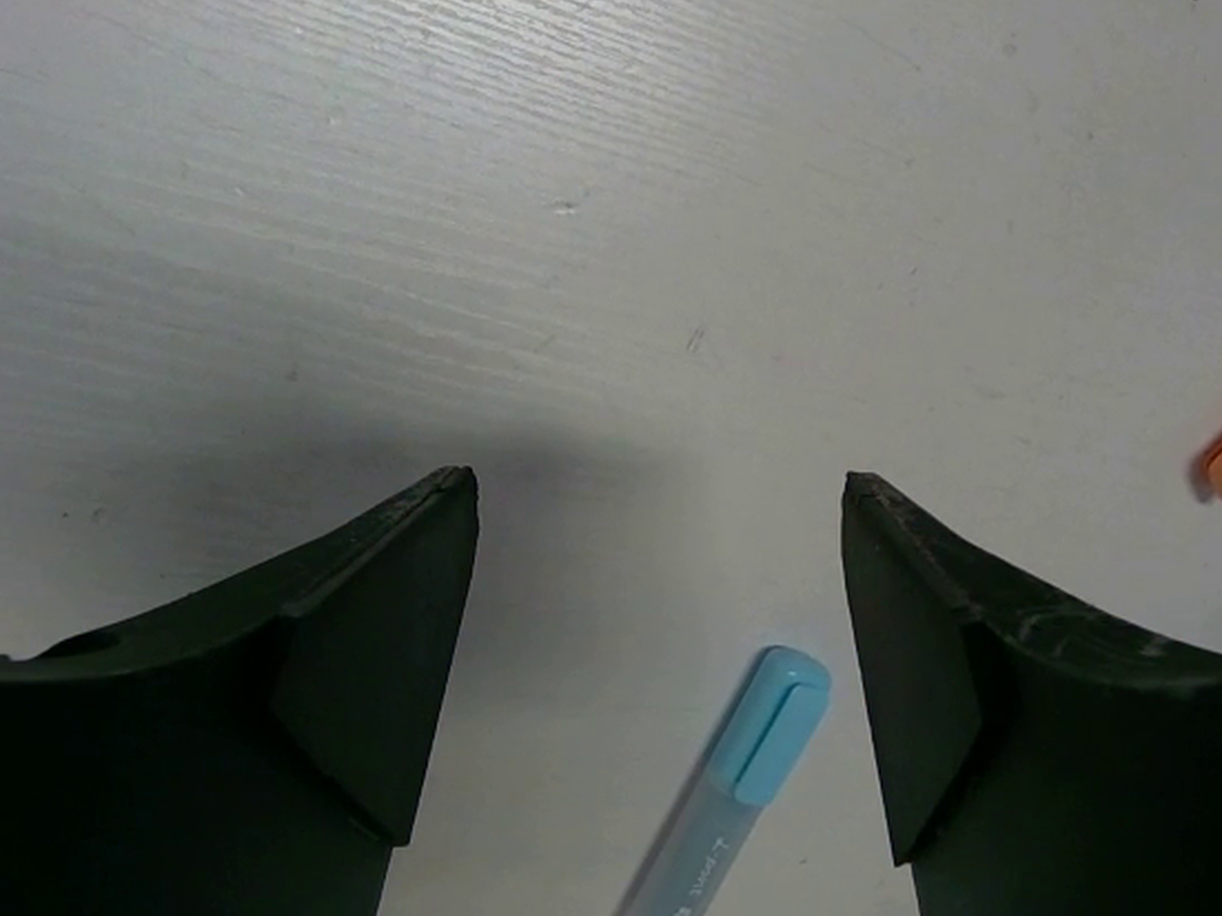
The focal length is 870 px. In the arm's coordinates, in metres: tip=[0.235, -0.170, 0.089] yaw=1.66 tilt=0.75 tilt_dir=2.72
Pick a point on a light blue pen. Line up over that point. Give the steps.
Light blue pen: at (755, 755)
Spot straight below the gripper: (539, 388)
Error right in the picture ≈ 0.057 m
Error up in the picture ≈ -0.115 m
Picture right, in the arm's axes = (cos(yaw), sin(yaw)) = (cos(1.66), sin(1.66)) = (-0.089, 0.996)
Picture up, in the arm's axes = (-sin(yaw), cos(yaw)) = (-0.996, -0.089)
Move = error right × picture right + error up × picture up = 0.057 × (-0.089, 0.996) + (-0.115) × (-0.996, -0.089) = (0.109, 0.067) m
Goal = tip + move = (0.235, -0.170) + (0.109, 0.067) = (0.344, -0.103) m
Length of the move = √(0.109² + 0.067²) = 0.128 m
Lined up before moving (within 0.02 m)? 0.128 ≥ 0.02, so no
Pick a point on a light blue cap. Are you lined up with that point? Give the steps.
Light blue cap: at (779, 710)
Spot straight below the gripper: (539, 388)
Error right in the picture ≈ 0.064 m
Error up in the picture ≈ -0.101 m
Picture right, in the arm's axes = (cos(yaw), sin(yaw)) = (cos(1.66), sin(1.66)) = (-0.089, 0.996)
Picture up, in the arm's axes = (-sin(yaw), cos(yaw)) = (-0.996, -0.089)
Move = error right × picture right + error up × picture up = 0.064 × (-0.089, 0.996) + (-0.101) × (-0.996, -0.089) = (0.095, 0.073) m
Goal = tip + move = (0.235, -0.170) + (0.095, 0.073) = (0.330, -0.097) m
Length of the move = √(0.095² + 0.073²) = 0.120 m
Lined up (within 0.02 m)? 0.120 ≥ 0.02, so no
